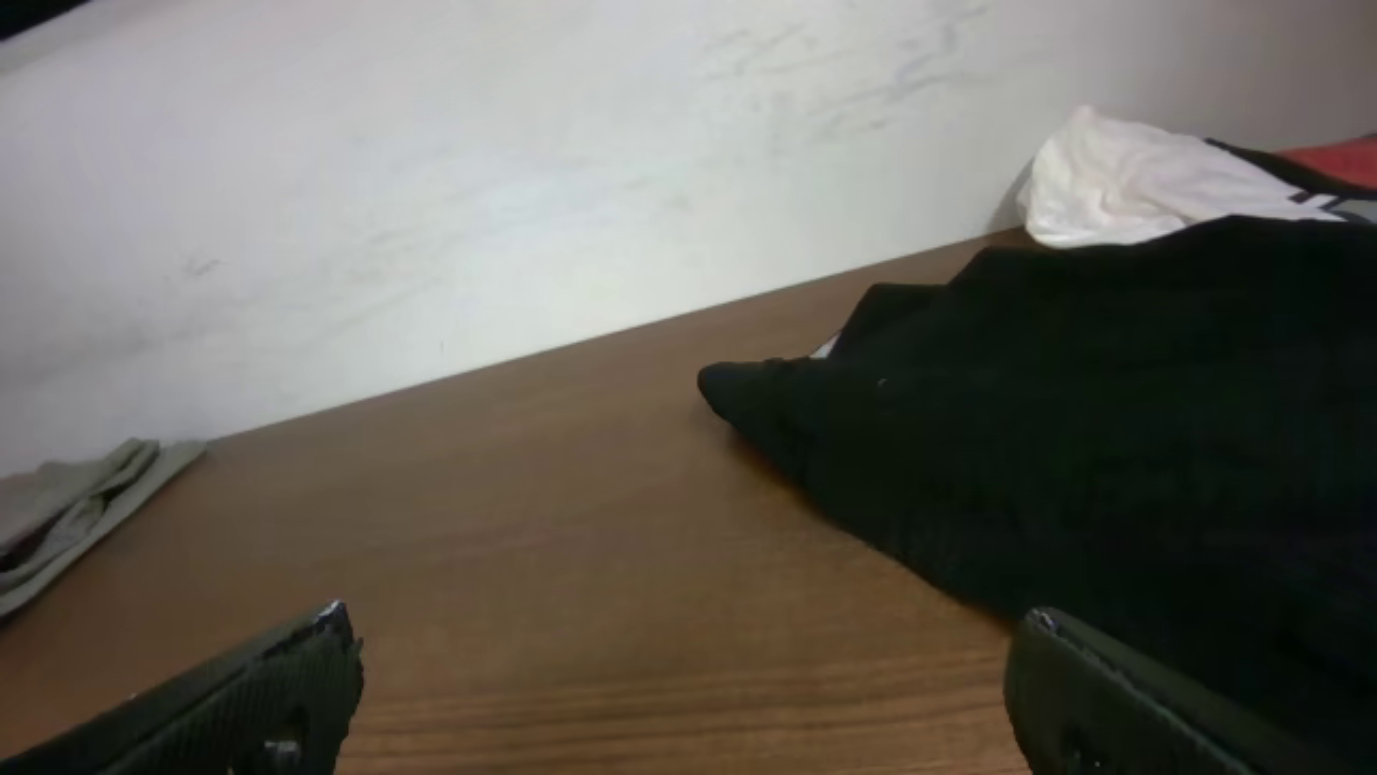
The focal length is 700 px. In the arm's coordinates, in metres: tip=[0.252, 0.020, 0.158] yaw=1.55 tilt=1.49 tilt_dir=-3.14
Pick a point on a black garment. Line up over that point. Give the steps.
Black garment: pixel (1079, 427)
Where the gripper would land: below the image
Error right in the image ≈ 0.150 m
Error up in the image ≈ 0.217 m
Image right, in the arm's axes = (cos(yaw), sin(yaw)) = (cos(1.55), sin(1.55)) = (0.021, 1.000)
Image up, in the arm's axes = (-sin(yaw), cos(yaw)) = (-1.000, 0.021)
Move = error right * image right + error up * image up = 0.150 * (0.021, 1.000) + 0.217 * (-1.000, 0.021) = (-0.214, 0.155) m
New position = tip + move = (0.252, 0.020) + (-0.214, 0.155) = (0.038, 0.175) m
Length of the move = sqrt((-0.214)^2 + 0.155^2) = 0.264 m
Lined up before the move (within 0.02 m)? 0.264 >= 0.02, so no
